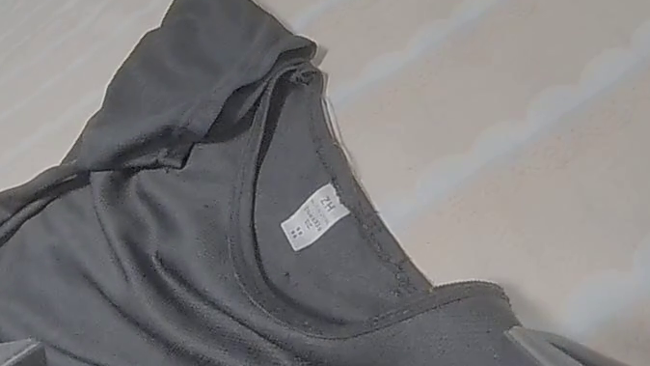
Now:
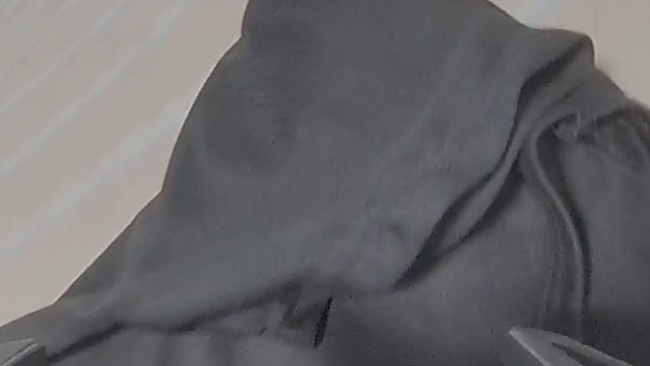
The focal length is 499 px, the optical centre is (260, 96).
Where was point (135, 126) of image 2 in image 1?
[89, 90]
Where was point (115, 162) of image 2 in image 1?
[74, 110]
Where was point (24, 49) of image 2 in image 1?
[24, 40]
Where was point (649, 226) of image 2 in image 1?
[289, 130]
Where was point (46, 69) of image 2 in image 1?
[39, 54]
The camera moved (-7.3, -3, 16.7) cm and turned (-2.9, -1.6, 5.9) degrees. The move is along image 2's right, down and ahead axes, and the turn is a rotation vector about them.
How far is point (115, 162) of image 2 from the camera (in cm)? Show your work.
In image 1: (74, 110)
Lens distortion: too large to triangulate
Depth by eye: about 26.5 cm
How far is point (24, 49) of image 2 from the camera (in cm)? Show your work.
In image 1: (24, 40)
Lens distortion: too large to triangulate
Depth by eye: about 47.3 cm
